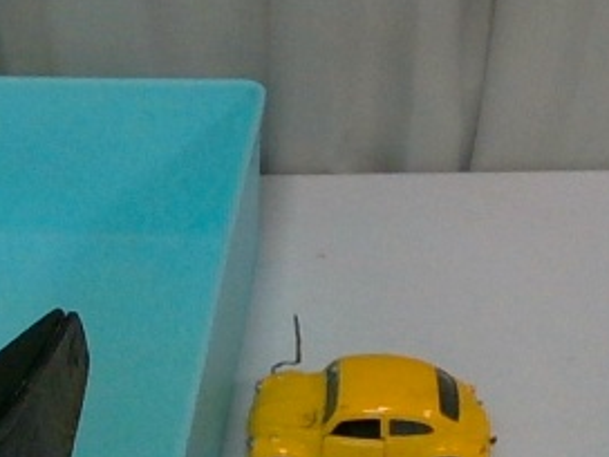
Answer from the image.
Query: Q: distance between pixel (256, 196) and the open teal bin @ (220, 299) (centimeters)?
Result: Approximately 11.9 centimeters.
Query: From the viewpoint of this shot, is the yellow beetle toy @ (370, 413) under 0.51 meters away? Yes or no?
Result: Yes.
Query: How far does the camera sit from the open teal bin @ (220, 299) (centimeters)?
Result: Approximately 33.9 centimeters.
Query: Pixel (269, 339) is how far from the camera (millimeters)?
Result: Approximately 459 millimeters.
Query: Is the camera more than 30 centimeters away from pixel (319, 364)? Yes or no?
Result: Yes.
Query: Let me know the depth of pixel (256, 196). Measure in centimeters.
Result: Approximately 44.9 centimeters.
